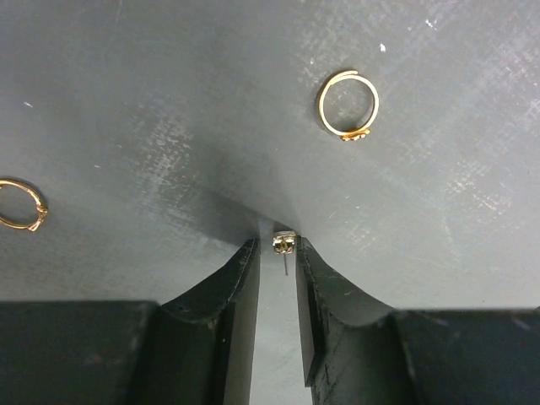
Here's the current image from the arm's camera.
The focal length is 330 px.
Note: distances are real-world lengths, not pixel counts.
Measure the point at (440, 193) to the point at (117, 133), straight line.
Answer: Around 13.4 cm.
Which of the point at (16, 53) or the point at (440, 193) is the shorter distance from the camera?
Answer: The point at (16, 53).
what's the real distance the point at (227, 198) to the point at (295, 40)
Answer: Around 6.4 cm.
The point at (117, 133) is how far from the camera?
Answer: Around 11.5 cm.
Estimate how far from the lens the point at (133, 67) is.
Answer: Around 10.4 cm.
